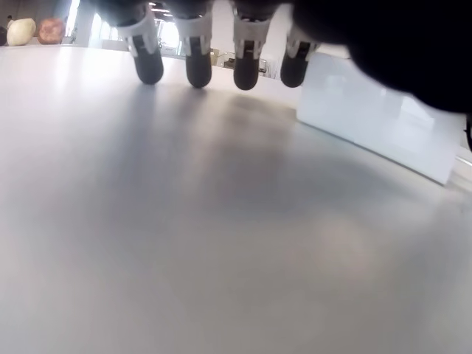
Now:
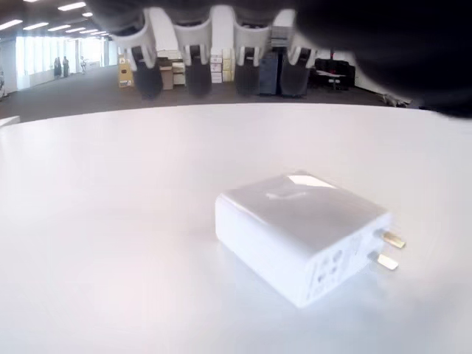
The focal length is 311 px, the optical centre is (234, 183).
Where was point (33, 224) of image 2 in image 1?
[65, 65]
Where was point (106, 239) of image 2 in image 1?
[123, 74]
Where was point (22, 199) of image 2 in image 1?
[64, 60]
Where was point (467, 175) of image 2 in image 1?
out of view
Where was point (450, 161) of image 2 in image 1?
out of view
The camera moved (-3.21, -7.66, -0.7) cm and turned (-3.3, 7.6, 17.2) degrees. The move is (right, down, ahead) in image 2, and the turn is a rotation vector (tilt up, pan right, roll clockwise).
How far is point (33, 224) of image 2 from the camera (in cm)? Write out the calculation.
Match in image 1: (65, 65)
Lens distortion: too large to triangulate
Depth by eye ≈ 16.2 cm
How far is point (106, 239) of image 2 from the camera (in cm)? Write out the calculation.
Match in image 1: (123, 74)
Lens distortion: too large to triangulate
Depth by eye ≈ 15.3 cm
